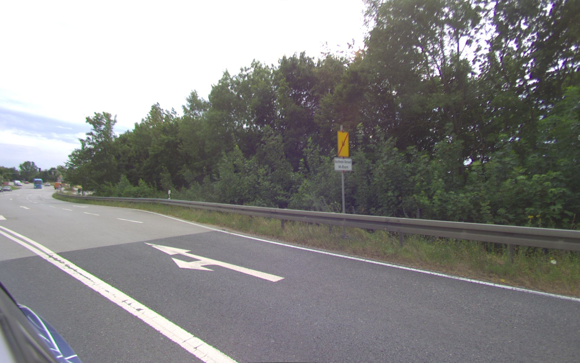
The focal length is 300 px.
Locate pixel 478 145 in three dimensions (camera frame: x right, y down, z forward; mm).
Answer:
(11355, -1984, 17679)

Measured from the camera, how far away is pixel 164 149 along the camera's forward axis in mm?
33976

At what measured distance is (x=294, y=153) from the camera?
18.7m

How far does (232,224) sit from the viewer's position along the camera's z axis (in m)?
10.7

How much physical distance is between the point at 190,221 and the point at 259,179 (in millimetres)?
3613

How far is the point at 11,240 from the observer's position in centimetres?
852

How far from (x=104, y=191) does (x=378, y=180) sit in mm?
35538

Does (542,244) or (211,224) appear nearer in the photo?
(542,244)

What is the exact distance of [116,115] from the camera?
39.1 metres

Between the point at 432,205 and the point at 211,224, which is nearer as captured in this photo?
the point at 432,205

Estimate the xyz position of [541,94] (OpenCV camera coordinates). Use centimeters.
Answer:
(1047, -340, 1234)

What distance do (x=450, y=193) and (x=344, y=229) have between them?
2.84 m

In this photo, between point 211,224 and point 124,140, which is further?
point 124,140

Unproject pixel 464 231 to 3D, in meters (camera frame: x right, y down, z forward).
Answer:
(3.26, 0.91, 5.50)

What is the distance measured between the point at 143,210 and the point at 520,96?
21.5 meters

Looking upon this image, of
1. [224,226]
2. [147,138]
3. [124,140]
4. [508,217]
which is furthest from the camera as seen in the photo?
[124,140]

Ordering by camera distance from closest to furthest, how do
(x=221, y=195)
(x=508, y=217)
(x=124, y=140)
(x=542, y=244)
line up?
1. (x=542, y=244)
2. (x=508, y=217)
3. (x=221, y=195)
4. (x=124, y=140)

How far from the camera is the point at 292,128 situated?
71.6 ft

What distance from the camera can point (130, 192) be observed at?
29.0 m

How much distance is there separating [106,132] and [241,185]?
2971 cm

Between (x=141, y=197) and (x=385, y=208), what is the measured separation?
24.7 m

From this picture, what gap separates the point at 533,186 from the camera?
21.7ft

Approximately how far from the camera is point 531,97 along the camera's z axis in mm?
12361
